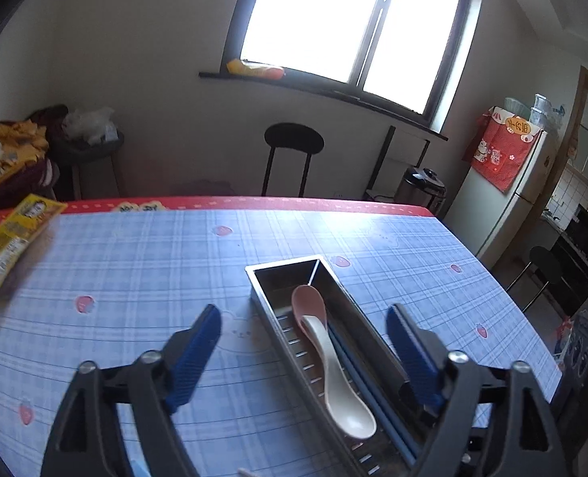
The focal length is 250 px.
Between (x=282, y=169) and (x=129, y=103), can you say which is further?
(x=282, y=169)

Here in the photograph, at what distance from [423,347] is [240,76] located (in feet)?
3.605

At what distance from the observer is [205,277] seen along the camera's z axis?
284 millimetres

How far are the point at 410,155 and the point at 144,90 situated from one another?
1537 mm

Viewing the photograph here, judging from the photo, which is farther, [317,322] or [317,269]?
[317,269]

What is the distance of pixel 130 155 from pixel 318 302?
42.45 inches

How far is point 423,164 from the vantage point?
150.0 centimetres

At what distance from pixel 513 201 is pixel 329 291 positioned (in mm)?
1689

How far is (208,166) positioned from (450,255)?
40.50 inches

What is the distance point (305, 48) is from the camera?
96.3 cm

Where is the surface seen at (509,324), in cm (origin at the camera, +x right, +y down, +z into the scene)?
(41.6, 16.5, 31.9)

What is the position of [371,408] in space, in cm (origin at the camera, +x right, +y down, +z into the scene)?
(7.5, 16.7, 19.1)

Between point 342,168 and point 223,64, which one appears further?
point 342,168

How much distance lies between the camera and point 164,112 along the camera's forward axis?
0.843 m

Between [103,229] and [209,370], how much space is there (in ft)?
0.894

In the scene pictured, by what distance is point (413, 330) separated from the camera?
8.8 cm

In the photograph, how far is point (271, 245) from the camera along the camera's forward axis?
1.177ft

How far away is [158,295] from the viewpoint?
9.61 inches

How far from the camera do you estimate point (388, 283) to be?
1.146ft

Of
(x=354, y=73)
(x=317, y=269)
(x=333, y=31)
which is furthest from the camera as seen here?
(x=354, y=73)

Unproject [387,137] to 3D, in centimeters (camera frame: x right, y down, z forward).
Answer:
(54.3, -59.6, 128.7)

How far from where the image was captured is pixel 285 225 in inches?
16.06

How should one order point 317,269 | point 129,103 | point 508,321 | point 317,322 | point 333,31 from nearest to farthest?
point 317,322 → point 317,269 → point 508,321 → point 129,103 → point 333,31
